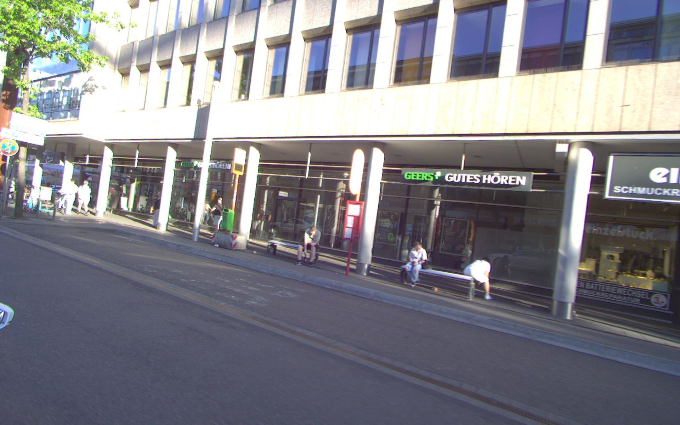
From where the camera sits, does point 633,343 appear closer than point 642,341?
Yes

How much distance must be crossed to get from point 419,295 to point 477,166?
5782mm

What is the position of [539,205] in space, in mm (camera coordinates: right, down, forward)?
(6194, -507, 10960)

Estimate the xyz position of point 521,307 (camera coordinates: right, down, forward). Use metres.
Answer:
(4.34, 1.98, 8.40)

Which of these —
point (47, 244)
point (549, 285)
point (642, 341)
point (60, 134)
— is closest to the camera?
point (642, 341)

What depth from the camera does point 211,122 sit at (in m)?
13.3

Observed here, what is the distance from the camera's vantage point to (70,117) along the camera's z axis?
18.7 meters

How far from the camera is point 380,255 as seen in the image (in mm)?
15481

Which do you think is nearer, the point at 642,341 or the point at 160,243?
the point at 642,341

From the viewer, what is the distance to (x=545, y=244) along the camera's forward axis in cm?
1078

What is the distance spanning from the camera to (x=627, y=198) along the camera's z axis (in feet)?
24.3

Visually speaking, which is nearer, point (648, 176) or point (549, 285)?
point (648, 176)

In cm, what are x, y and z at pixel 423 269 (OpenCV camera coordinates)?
(215, 120, 917)

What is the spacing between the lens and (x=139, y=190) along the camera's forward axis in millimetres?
24390

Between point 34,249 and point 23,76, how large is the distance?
921 cm

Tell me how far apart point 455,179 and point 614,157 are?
3.31 meters

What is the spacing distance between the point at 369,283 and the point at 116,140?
51.8ft

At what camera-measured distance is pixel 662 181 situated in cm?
715

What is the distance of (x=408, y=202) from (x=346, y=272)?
4.20 meters

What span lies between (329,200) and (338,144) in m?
6.39

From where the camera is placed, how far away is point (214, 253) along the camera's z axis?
1042 cm

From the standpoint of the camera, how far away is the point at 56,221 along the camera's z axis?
14.5 m

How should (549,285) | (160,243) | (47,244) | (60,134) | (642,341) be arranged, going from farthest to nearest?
(60,134) → (160,243) → (549,285) → (47,244) → (642,341)
